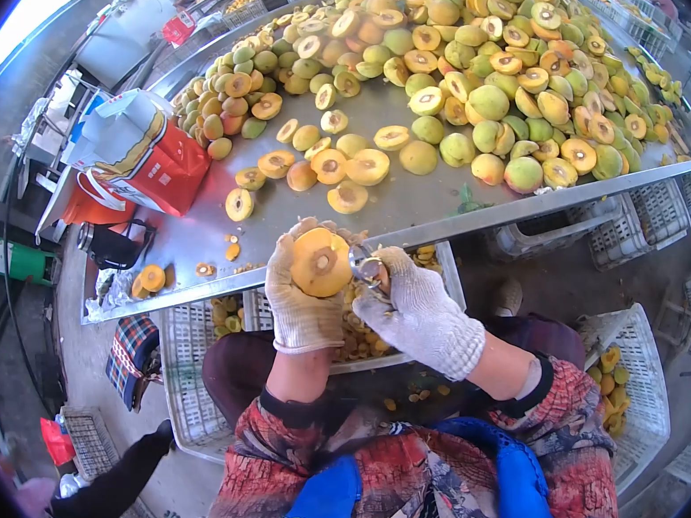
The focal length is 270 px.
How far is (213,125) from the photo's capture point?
20.87 inches

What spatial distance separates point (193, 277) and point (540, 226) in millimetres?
975

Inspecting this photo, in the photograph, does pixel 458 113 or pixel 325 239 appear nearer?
pixel 325 239

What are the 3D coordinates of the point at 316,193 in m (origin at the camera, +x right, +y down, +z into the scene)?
(-0.053, -0.118, 0.480)

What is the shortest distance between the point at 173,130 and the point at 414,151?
466 millimetres

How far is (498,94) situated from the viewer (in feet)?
1.07

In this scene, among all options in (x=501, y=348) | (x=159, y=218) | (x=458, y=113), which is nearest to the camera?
(x=501, y=348)

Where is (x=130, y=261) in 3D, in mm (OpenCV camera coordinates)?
(-565, 8, 550)

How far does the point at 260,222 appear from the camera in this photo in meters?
0.49

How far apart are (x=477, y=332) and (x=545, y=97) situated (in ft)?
1.31

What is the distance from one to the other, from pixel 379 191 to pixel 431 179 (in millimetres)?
89

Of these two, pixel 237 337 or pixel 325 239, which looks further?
pixel 237 337

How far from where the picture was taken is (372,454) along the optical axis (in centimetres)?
24.6

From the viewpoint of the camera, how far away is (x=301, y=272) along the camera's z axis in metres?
0.27

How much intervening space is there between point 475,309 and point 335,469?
22.07 inches

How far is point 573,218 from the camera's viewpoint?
0.62 meters

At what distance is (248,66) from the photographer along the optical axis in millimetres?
499

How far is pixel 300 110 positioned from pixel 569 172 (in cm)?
55.2

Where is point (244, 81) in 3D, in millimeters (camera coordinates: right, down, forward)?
(-230, -397, 486)

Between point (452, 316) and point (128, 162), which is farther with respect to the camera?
point (128, 162)

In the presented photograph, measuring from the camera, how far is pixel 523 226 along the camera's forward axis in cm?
71.6

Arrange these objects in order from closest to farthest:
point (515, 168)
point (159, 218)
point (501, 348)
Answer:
point (501, 348) < point (515, 168) < point (159, 218)

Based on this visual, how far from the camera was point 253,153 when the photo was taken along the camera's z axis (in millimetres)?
536
